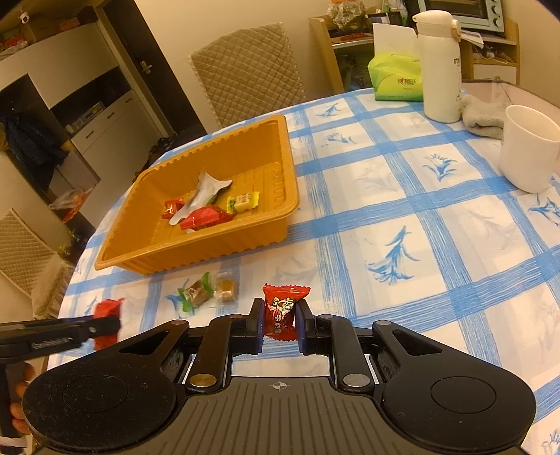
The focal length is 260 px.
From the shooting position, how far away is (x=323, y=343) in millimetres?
91

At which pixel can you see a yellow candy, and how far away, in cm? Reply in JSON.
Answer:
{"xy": [243, 201], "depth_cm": 33.8}

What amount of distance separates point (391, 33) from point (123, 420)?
1.857 ft

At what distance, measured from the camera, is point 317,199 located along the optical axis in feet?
1.031

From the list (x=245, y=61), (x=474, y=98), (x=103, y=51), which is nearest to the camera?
(x=474, y=98)

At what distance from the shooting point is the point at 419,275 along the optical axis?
0.210 m

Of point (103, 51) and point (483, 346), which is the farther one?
point (103, 51)

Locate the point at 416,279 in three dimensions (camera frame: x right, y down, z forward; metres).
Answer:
(0.122, 0.033, 0.209)

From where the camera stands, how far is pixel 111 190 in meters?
2.027

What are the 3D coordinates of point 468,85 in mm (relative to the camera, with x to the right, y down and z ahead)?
(433, -361, 401)

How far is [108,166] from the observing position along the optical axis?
199.8 centimetres

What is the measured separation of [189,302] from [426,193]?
0.956ft

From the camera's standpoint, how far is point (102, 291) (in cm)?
35.2

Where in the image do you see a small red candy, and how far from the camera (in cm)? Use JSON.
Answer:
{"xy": [283, 310], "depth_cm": 13.1}

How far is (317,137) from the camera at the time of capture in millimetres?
407

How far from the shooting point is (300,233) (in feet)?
0.945

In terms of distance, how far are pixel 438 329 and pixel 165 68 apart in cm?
332.0

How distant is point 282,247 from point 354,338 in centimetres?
20.8

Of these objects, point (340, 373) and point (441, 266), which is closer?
point (340, 373)
